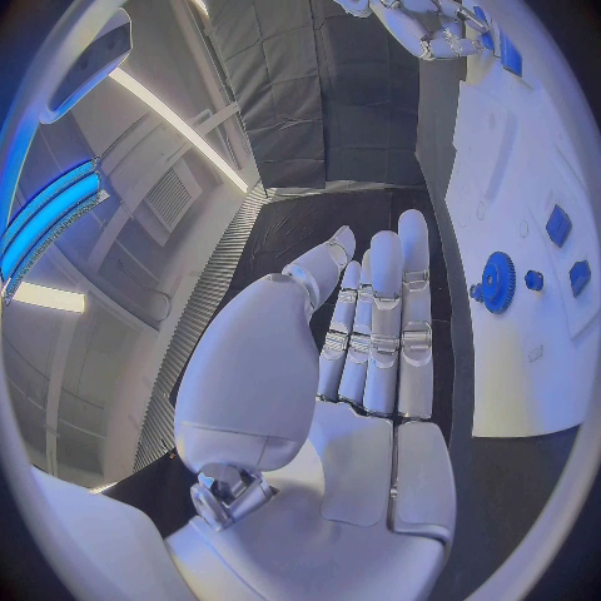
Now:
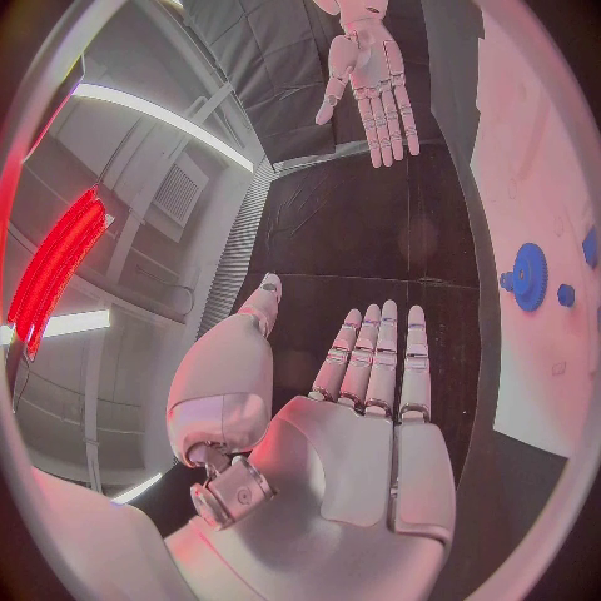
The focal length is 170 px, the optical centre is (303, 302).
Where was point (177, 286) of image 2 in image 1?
[155, 290]
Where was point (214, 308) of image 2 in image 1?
[190, 319]
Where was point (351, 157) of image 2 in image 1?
[339, 194]
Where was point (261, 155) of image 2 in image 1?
[255, 179]
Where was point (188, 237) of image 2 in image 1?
[174, 243]
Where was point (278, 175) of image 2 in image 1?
[270, 201]
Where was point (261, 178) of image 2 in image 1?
[252, 200]
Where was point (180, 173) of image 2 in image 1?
[176, 178]
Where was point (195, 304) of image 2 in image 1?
[172, 313]
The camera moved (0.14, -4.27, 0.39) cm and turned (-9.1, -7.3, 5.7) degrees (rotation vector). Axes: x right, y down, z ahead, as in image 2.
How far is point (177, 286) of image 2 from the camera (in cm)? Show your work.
Same point in image 1: (155, 290)
Lens distortion: too large to triangulate
Depth by eye ≈ 148.5 cm
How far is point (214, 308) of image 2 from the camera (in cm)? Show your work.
Same point in image 1: (190, 319)
Lens distortion: too large to triangulate
Depth by eye ≈ 117.5 cm
